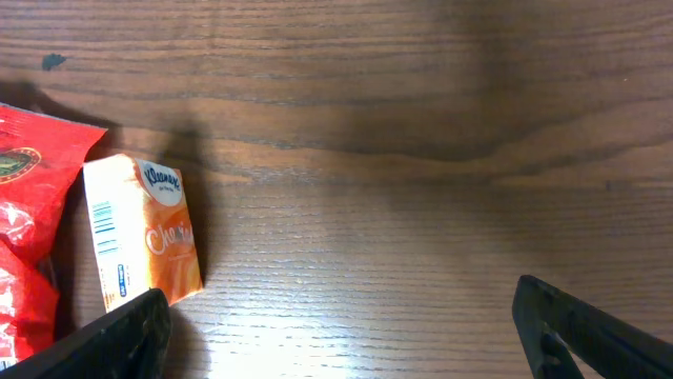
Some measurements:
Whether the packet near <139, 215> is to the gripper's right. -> no
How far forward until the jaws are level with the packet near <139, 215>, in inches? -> 2.5 in.
